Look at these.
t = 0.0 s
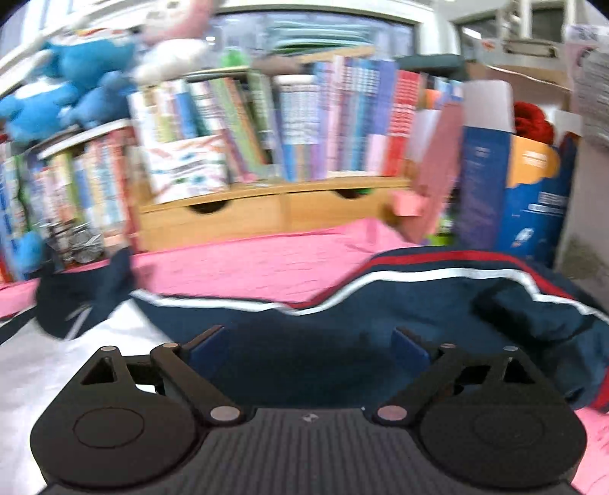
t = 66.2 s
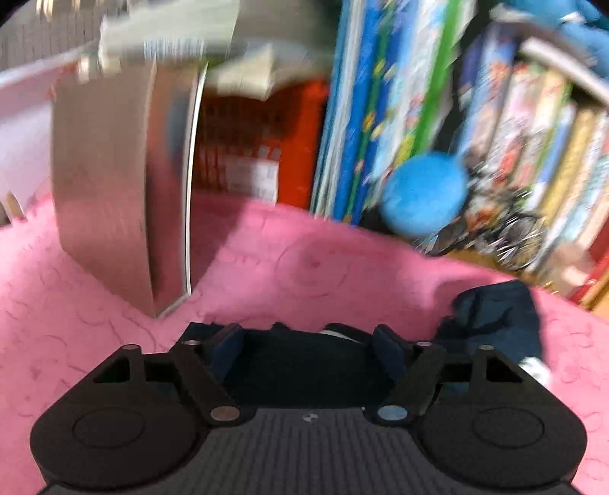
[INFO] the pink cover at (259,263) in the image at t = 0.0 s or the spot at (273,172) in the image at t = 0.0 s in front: pink cover at (259,263) in the image at t = 0.0 s
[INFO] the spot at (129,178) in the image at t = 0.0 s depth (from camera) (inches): 14.9
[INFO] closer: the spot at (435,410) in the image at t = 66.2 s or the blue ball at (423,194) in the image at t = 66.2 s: spot at (435,410) in the image at t = 66.2 s
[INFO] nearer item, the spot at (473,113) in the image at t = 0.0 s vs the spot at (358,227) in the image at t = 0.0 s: spot at (473,113) in the image at t = 0.0 s
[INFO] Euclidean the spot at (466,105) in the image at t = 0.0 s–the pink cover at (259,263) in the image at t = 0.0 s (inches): 13.6
